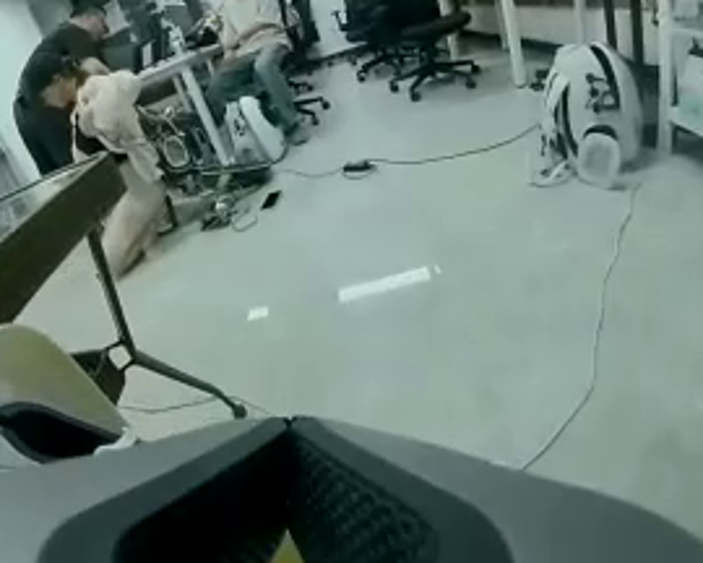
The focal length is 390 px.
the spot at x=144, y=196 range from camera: 159.0 cm
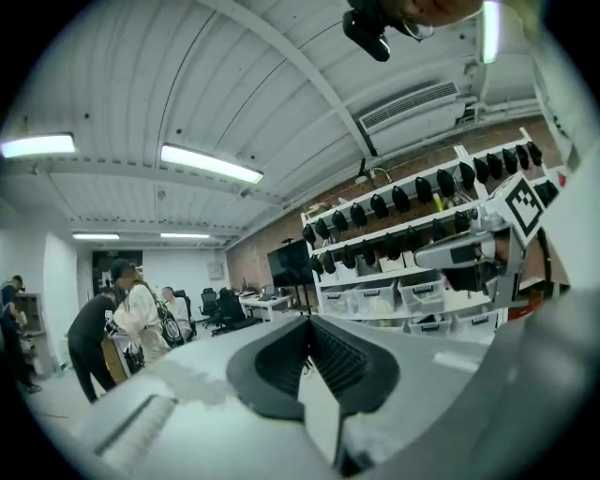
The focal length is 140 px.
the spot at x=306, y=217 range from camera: 191.5 cm
